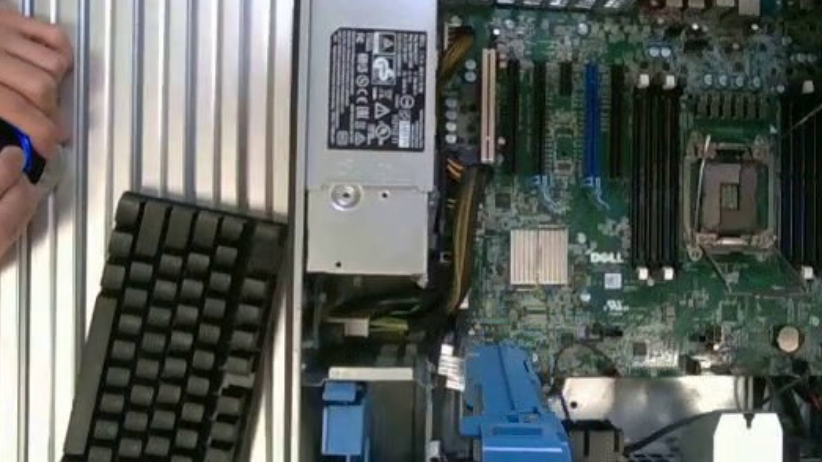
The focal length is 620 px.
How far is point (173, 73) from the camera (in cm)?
47.1
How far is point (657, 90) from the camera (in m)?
0.486
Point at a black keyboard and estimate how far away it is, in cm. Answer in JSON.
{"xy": [161, 395], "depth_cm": 43.5}
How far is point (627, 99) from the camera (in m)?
0.485
